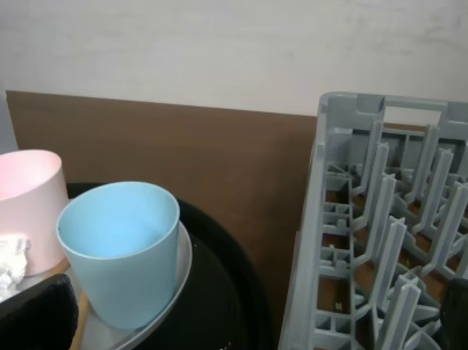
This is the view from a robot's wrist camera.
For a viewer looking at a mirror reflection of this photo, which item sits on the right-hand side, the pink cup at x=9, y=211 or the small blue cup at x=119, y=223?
the pink cup
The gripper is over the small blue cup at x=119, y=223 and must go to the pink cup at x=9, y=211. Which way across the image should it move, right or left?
left
